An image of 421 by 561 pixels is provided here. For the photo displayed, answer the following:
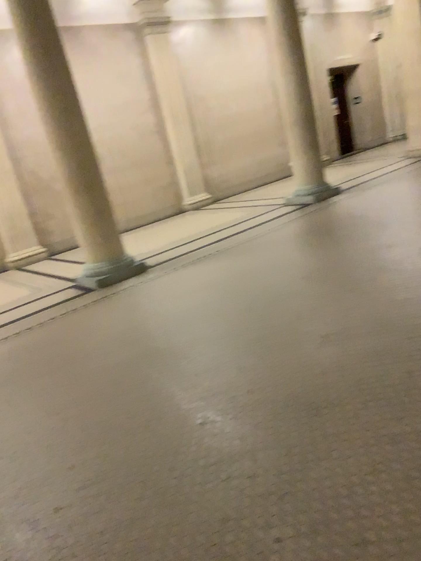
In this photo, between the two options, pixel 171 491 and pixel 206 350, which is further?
pixel 206 350

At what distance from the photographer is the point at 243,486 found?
1.98 metres

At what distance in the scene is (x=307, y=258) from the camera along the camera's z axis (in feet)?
15.9

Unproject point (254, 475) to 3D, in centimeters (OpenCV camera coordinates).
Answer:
(19, 87, 202)

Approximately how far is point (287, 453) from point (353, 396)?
1.69ft

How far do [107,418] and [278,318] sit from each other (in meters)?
1.52

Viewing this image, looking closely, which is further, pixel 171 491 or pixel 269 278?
pixel 269 278

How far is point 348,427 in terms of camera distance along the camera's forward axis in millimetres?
2176

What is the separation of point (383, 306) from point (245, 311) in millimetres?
1103

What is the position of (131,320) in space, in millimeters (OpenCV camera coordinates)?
(-733, 429, 4395)

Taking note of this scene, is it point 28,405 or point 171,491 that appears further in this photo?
point 28,405

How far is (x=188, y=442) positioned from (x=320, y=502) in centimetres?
76

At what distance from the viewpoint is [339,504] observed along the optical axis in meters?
1.77

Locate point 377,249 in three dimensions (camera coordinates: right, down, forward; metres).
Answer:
(1.65, -0.24, 4.58)

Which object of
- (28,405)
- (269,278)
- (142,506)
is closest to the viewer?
(142,506)

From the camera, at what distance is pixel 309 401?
2453mm

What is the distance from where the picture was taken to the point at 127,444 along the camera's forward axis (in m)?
2.45

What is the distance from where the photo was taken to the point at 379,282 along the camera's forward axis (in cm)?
379

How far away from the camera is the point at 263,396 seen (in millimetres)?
2600

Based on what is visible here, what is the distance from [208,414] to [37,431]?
1065 millimetres

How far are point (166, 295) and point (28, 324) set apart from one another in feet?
4.91

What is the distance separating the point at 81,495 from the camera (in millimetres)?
2152

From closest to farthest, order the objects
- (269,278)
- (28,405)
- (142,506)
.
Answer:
(142,506), (28,405), (269,278)
